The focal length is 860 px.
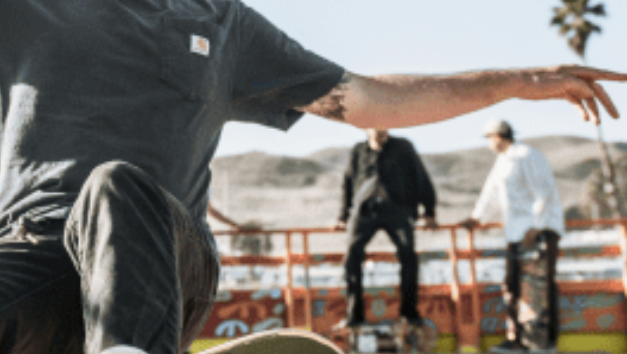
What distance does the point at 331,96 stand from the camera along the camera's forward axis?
2.51 metres

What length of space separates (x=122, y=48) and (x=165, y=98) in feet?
0.54

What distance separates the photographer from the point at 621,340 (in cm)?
959

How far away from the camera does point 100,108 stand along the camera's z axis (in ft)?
6.57

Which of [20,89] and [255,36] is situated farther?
[255,36]

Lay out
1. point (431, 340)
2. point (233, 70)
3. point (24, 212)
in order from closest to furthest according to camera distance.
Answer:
point (24, 212), point (233, 70), point (431, 340)

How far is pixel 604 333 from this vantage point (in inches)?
379

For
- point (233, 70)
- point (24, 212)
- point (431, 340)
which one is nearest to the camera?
point (24, 212)

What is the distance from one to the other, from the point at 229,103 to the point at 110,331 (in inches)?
41.4

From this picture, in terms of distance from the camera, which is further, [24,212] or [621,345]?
[621,345]

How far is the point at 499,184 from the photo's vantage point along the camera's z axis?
785 cm

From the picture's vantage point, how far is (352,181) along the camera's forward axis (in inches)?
320

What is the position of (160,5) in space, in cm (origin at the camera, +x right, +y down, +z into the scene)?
(-40, -45, 224)

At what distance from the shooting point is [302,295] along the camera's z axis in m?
9.81

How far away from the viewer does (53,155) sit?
1.95 meters

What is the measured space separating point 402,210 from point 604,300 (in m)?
3.21

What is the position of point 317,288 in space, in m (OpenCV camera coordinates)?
(0.03, 1.29, 9.91)

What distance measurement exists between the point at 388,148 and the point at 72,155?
6077 mm

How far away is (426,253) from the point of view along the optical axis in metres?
10.2

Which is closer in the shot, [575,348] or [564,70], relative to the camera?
[564,70]

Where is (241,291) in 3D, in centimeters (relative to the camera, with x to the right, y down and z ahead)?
(-86, 135, 1008)

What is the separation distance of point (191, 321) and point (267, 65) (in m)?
0.83
